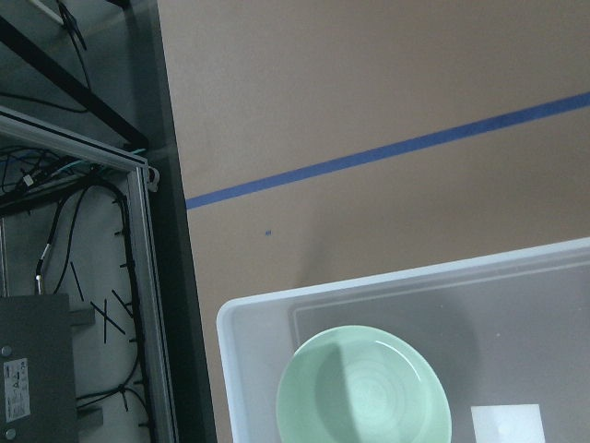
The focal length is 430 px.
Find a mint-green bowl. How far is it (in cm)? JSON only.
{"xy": [396, 398], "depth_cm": 32.3}
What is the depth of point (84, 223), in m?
1.030
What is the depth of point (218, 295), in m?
0.400
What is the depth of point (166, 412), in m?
0.894
